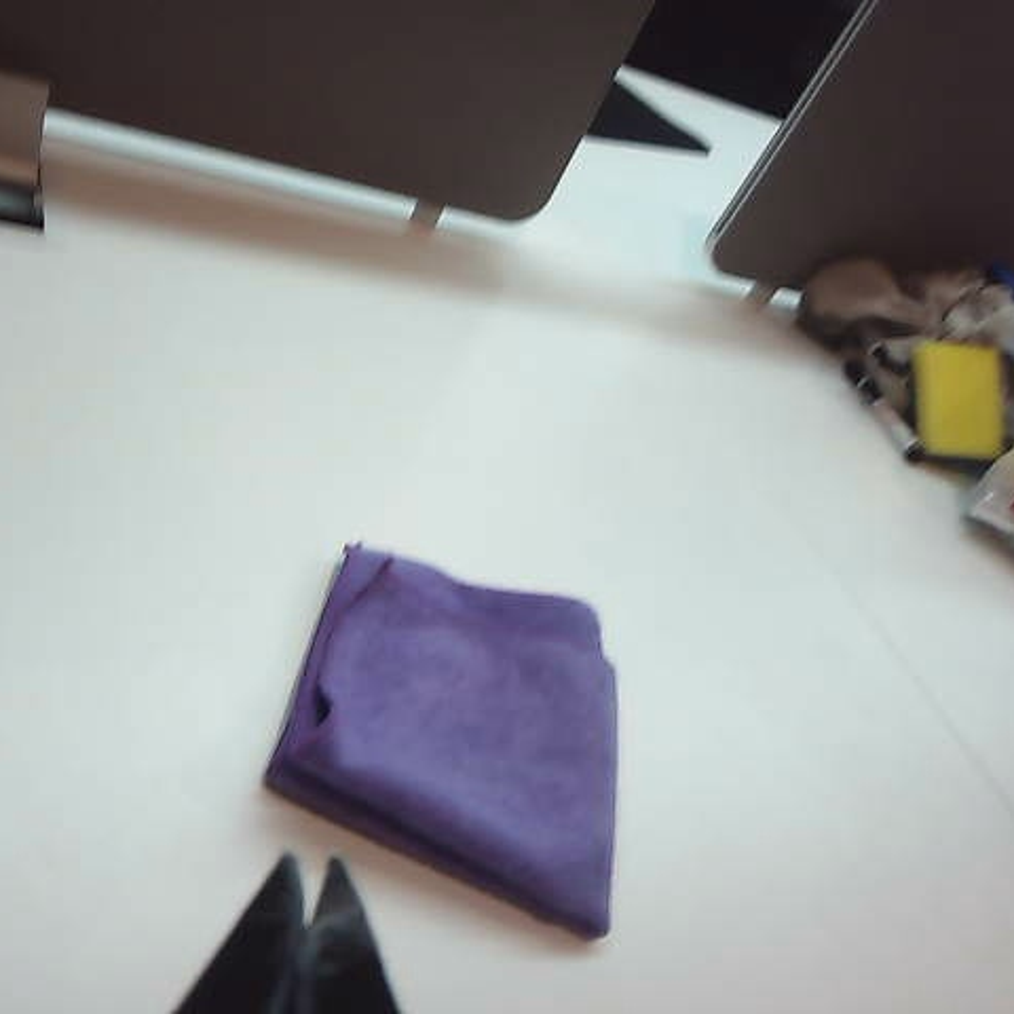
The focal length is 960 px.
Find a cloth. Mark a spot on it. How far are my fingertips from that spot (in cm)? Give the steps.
Where the fingertips would meet: at (308, 894), depth ≈ 9.5 cm
Cloth: at (459, 729), depth ≈ 42.6 cm
Forward = object depth − fingertip depth = 42.6 − 9.5 = 33.1 cm
Right of the fingertips ≈ 3.5 cm
Down from the fingertips ≈ 6.0 cm
Straight-line distance = √(forward² + right² + down²) = √(33.1² + 3.5² + 6.0²) = 33.8 cm
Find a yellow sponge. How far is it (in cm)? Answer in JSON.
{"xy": [960, 400], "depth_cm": 86.5}
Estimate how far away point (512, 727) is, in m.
0.43
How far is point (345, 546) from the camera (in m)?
0.49
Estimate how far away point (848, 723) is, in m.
0.56
